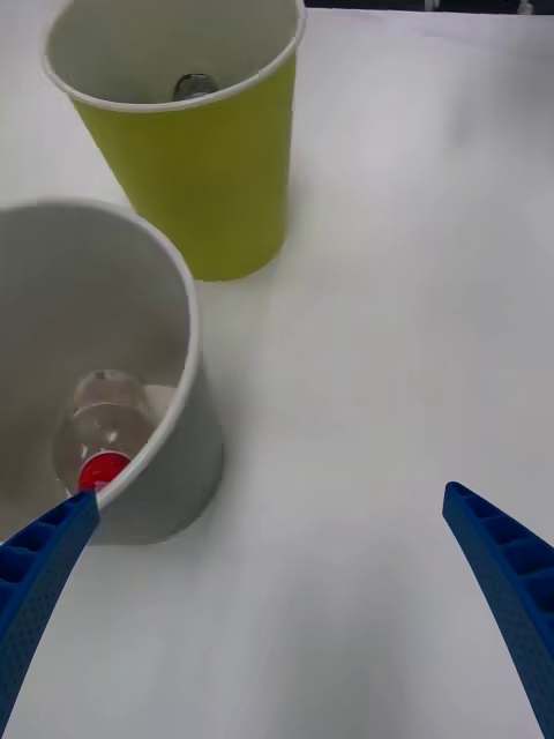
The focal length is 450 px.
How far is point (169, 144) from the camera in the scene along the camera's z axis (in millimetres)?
339

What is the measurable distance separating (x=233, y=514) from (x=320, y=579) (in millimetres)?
93

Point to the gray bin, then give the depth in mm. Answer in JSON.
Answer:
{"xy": [173, 461], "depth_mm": 255}

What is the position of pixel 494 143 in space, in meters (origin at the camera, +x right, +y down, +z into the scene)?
(0.286, -0.297, 0.586)

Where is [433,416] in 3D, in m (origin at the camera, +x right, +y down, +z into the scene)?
(0.151, 0.042, 0.433)

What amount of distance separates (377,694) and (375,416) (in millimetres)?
226

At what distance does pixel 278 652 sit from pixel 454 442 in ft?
0.78

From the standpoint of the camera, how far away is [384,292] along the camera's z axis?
1.634ft

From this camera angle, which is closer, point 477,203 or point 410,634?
point 410,634

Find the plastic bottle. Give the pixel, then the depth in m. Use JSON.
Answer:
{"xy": [102, 433], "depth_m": 0.394}

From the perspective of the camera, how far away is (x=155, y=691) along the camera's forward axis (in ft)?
1.18

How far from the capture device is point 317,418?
0.44 m

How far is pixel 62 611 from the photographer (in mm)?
390

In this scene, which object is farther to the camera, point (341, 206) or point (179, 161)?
point (341, 206)

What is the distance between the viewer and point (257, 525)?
0.40m

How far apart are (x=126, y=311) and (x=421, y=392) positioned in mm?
284

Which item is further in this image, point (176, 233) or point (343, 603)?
point (176, 233)

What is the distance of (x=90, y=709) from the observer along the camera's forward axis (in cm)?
35.8

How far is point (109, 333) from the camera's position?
1.239 feet
